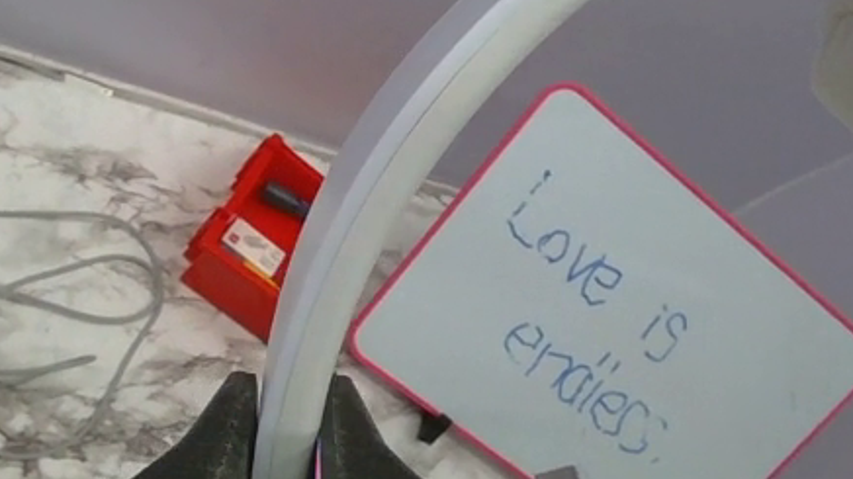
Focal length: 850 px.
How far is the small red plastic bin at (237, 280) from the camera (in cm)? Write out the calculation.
True span ≈ 16.0 cm
Opposite edges: (221, 310), (280, 138)
Span in the image = √((280 - 221)² + (310 - 138)²) = 182 px
Depth = focal length · true span / span in the image = 850 · 16.0 / 182 = 74.7 cm
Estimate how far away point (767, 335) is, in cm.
76.9
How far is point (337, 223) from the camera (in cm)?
10.7
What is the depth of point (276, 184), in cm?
78.7
